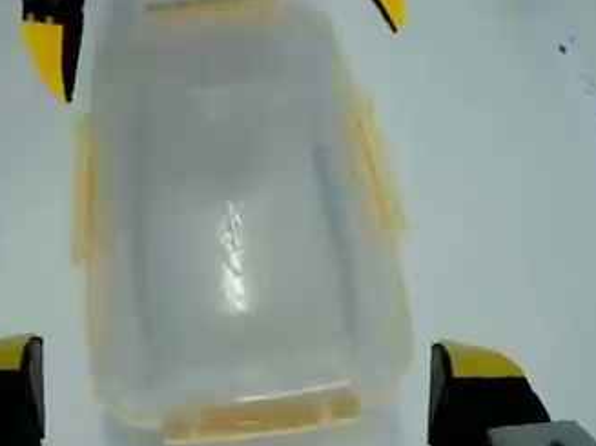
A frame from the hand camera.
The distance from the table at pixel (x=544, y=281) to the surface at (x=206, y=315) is 20.7 cm.
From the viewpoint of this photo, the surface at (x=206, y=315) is 18.4 cm away.
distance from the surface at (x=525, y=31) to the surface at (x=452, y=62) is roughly 11.7 cm
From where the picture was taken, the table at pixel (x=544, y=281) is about 21.3 cm away.
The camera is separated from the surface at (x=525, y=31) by 28.1 cm.
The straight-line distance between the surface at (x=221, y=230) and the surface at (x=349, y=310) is 7.8 cm.
